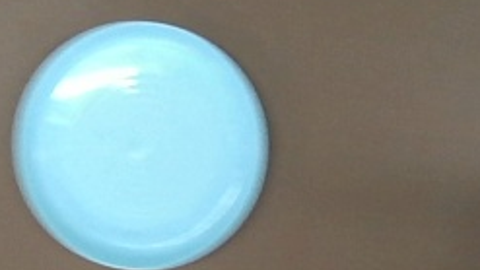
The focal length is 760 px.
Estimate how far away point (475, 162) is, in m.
0.565
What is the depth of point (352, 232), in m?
0.580
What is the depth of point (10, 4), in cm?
57.7
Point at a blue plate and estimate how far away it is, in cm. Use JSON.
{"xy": [142, 146], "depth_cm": 57.7}
